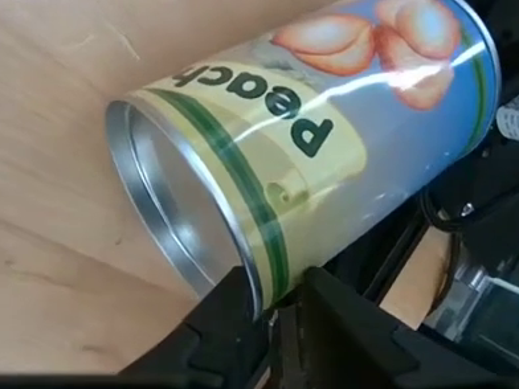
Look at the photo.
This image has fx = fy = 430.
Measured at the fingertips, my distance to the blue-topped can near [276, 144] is 3.8 cm.
